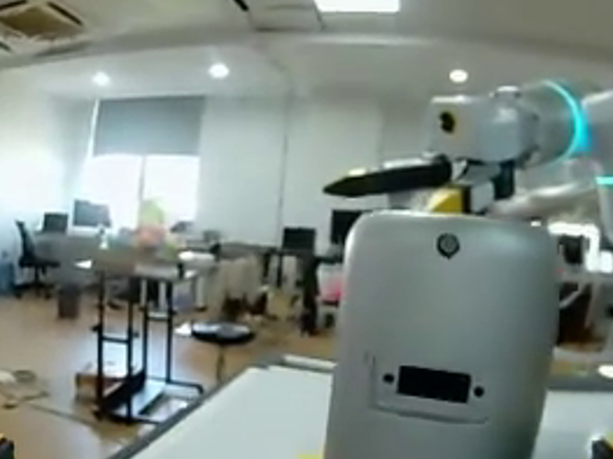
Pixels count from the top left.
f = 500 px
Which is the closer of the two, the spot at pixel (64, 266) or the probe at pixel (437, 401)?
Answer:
The probe at pixel (437, 401).
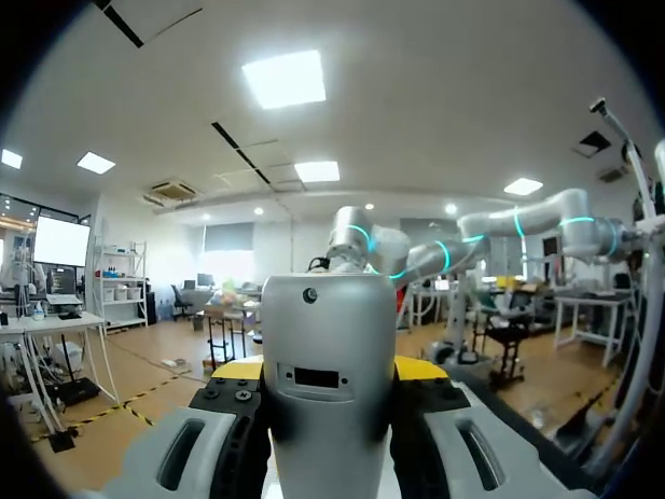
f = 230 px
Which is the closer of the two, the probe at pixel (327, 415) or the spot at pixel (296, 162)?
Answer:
The probe at pixel (327, 415).
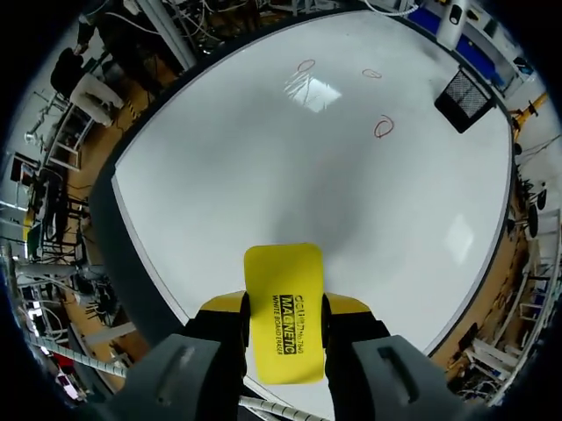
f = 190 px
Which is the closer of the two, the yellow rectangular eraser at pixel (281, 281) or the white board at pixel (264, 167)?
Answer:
The yellow rectangular eraser.
